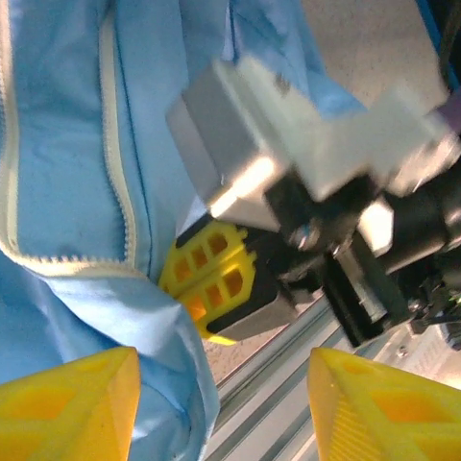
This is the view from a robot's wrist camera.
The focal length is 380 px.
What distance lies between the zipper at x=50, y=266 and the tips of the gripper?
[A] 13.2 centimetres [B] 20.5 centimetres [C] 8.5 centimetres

C

